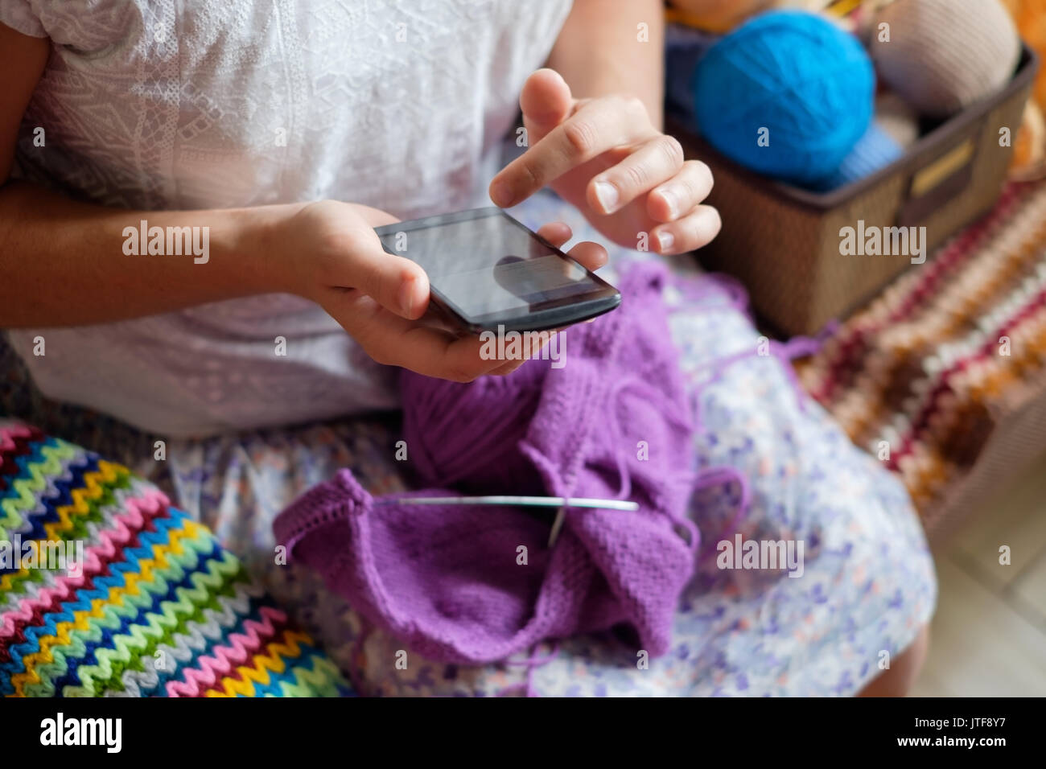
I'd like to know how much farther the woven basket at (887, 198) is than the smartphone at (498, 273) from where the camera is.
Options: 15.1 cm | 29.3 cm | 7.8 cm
29.3 cm
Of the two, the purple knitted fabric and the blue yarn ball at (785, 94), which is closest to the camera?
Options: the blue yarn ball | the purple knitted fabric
the purple knitted fabric
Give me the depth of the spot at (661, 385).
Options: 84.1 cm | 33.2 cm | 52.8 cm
84.1 cm
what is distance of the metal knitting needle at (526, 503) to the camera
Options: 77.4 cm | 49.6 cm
77.4 cm
